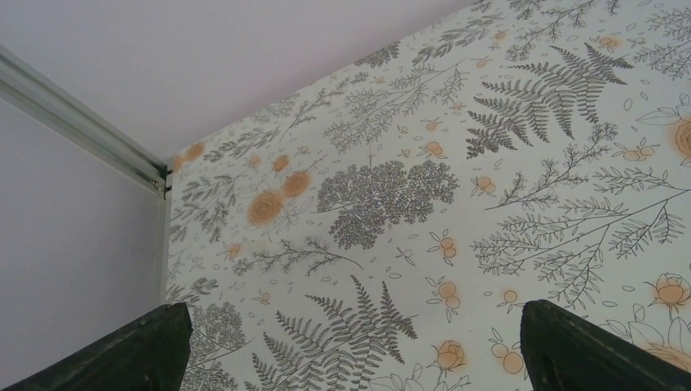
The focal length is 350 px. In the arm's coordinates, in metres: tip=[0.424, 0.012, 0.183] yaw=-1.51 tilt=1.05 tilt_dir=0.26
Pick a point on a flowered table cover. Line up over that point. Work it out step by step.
Flowered table cover: pixel (456, 185)
Spot straight below the gripper: (443, 381)
Gap right in the picture ≈ 0.033 m
Gap up in the picture ≈ 0.146 m
Picture right, in the arm's axes = (cos(yaw), sin(yaw)) = (cos(-1.51), sin(-1.51)) = (0.061, -0.998)
Picture up, in the arm's axes = (-sin(yaw), cos(yaw)) = (0.998, 0.061)
Move = gap right · picture right + gap up · picture up = 0.033 · (0.061, -0.998) + 0.146 · (0.998, 0.061) = (0.148, -0.024) m
Goal = tip + move = (0.424, 0.012) + (0.148, -0.024) = (0.572, -0.012) m
Distance to move = √(0.148² + (-0.024)²) = 0.150 m
Lined up to begin with (within 0.02 m)? 0.150 ≥ 0.02, so no
